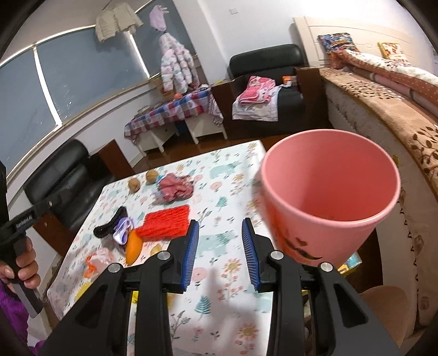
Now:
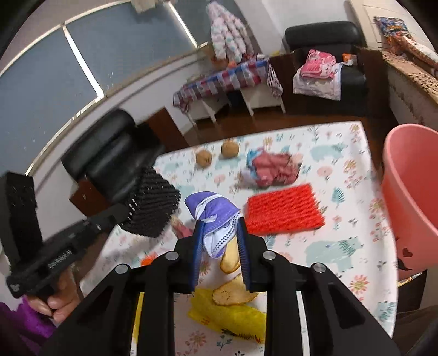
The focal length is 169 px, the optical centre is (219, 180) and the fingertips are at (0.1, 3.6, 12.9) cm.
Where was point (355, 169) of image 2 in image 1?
[241, 180]
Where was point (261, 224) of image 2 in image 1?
[149, 231]
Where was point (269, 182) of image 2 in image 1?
[171, 197]
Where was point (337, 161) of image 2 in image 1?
[229, 176]
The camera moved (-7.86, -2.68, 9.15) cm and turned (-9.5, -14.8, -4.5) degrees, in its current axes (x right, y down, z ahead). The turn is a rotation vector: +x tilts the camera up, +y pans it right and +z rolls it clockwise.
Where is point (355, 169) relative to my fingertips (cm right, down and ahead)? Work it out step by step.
Same point in image 1: (241, 180)
Lens distortion: too large to triangulate
Estimated depth ≈ 18.5 cm
Right of the camera ≈ 19.5 cm
Down from the camera ≈ -1.6 cm
From the fingertips = (right, down, depth) − fingertips = (19.5, -1.6, 18.5) − (0.1, 3.6, 12.9) = (19.4, -5.2, 5.6) cm
Would closing now pinch that exact spot? no
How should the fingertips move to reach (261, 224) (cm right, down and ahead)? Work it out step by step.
Same point in image 1: (149, 231)
Lens distortion: too large to triangulate
Estimated depth ≈ 18.7 cm
Right of the camera ≈ 4.8 cm
Down from the camera ≈ 5.1 cm
From the fingertips = (right, down, depth) − fingertips = (4.8, 5.1, 18.7) − (0.1, 3.6, 12.9) = (4.7, 1.5, 5.8) cm
Would closing now pinch that exact spot? no
